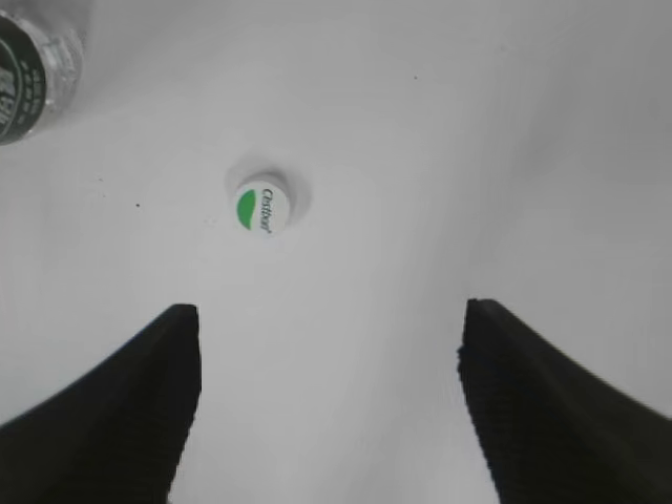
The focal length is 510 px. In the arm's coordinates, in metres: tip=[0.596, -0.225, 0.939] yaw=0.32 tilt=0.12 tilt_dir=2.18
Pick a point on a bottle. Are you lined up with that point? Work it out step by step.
Bottle: at (43, 32)
Going straight down, the gripper lands at: (338, 193)
Offset right in the picture ~ -0.134 m
Offset up in the picture ~ 0.076 m
Picture right, in the arm's axes = (cos(yaw), sin(yaw)) = (cos(0.32), sin(0.32)) = (0.949, 0.315)
Picture up, in the arm's axes = (-sin(yaw), cos(yaw)) = (-0.315, 0.949)
Move = offset right * picture right + offset up * picture up = -0.134 * (0.949, 0.315) + 0.076 * (-0.315, 0.949) = (-0.151, 0.030) m
Goal = tip + move = (0.596, -0.225) + (-0.151, 0.030) = (0.445, -0.195) m
Distance to move = sqrt((-0.151)**2 + 0.030**2) = 0.154 m
Lined up (within 0.02 m)? 0.154 >= 0.02, so no
